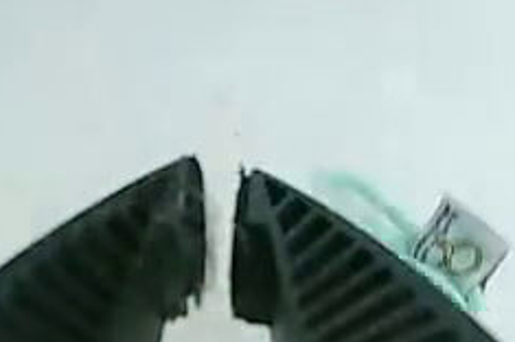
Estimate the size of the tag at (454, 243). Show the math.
Actual size ≈ 2.9 cm
Edges: (427, 222), (491, 272)
Size in the image = √((491 − 427)² + (272 − 222)²) = 81 px
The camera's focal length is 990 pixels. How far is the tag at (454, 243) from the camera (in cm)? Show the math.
Distance = focal length × actual size ÷ size in the image = 990 × 2.9 ÷ 81 = 35.4 cm
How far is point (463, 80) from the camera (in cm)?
42.5
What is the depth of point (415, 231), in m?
0.360
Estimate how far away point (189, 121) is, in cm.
40.7
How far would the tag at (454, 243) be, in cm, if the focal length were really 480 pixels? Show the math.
Distance = focal length × actual size ÷ size in the image = 480 × 2.9 ÷ 81 = 17.2 cm
